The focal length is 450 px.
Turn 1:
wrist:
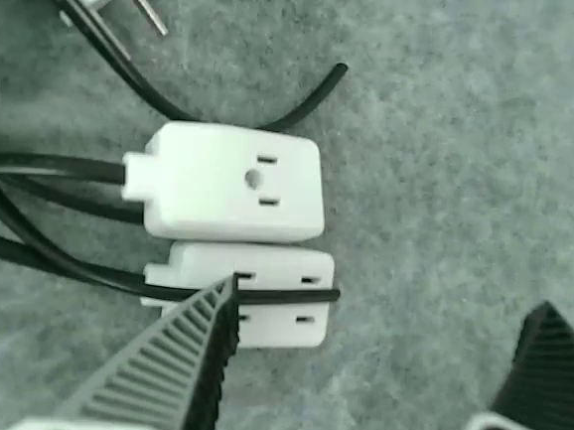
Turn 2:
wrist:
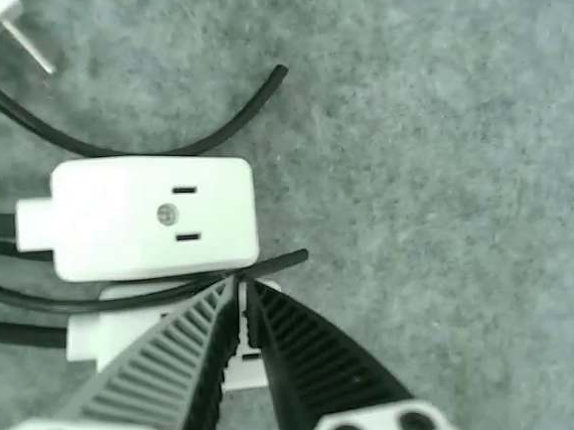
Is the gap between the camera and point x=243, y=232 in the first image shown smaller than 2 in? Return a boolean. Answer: False
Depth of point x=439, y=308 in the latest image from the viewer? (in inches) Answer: 7.3 in.
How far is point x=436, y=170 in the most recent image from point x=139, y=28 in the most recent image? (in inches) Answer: 4.7 in.
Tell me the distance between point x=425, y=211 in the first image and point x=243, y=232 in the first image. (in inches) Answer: 3.5 in.
